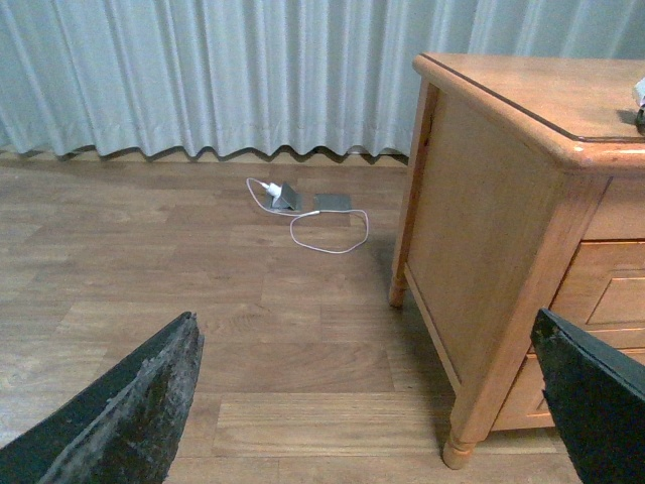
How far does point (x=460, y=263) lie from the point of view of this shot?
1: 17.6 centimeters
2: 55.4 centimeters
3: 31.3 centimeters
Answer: 2
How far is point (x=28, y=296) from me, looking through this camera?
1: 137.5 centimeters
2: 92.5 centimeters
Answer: 2
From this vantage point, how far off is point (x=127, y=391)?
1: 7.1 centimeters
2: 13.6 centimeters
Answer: 1
